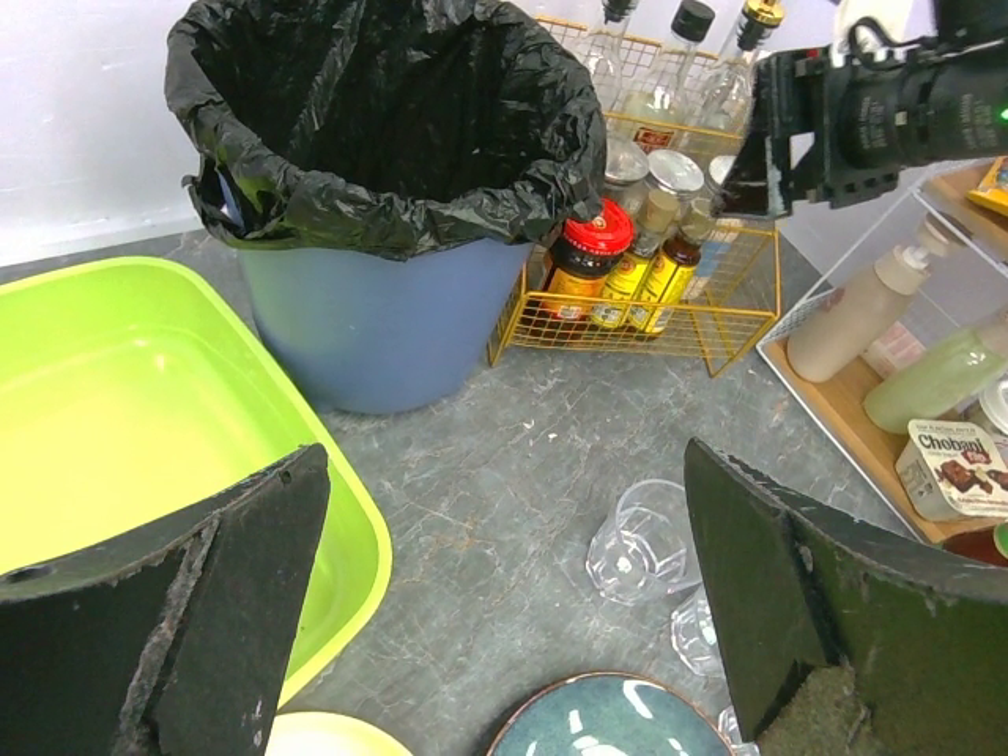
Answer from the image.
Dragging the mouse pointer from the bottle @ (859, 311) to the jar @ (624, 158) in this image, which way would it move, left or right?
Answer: left
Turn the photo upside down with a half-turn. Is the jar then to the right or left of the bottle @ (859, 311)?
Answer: right
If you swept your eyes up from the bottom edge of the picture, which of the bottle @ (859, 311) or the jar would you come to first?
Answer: the bottle
